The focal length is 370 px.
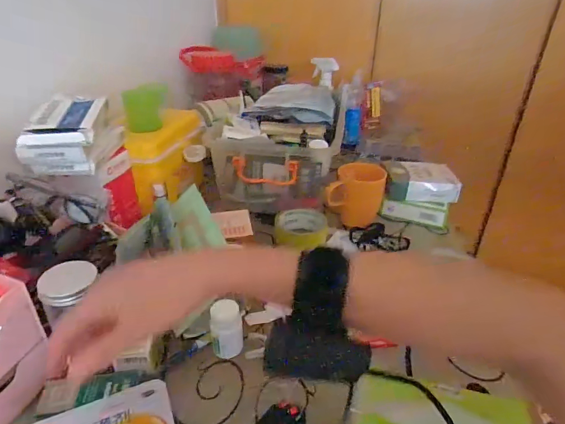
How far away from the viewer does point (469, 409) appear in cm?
31.5

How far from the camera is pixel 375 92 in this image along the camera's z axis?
1.128 meters

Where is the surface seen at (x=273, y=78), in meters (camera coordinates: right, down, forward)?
(-0.029, -0.451, 1.241)

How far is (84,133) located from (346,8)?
1.063m

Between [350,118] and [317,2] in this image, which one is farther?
[317,2]

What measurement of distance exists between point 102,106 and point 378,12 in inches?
38.42

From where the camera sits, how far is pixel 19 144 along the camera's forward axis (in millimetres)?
464

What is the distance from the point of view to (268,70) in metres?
1.235

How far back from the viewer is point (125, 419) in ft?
1.064

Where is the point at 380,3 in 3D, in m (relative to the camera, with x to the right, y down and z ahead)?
(0.307, -0.656, 1.160)

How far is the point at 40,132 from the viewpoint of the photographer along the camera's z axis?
1.515 ft

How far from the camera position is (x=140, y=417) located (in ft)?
1.067

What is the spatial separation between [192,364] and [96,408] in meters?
0.109

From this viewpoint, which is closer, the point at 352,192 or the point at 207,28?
the point at 352,192

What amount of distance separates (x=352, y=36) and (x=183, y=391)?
120.6 cm

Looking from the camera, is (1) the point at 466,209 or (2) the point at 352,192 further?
(1) the point at 466,209

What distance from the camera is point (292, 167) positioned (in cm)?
63.8

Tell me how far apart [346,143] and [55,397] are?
34.83 inches

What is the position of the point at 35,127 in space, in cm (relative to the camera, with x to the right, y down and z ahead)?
(-31.0, -10.7, 45.9)

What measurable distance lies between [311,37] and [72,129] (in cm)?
106.8

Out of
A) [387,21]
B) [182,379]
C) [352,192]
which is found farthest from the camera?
[387,21]

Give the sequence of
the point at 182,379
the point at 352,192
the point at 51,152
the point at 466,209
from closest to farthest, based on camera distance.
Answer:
the point at 182,379 < the point at 51,152 < the point at 352,192 < the point at 466,209

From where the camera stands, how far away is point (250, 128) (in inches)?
26.12
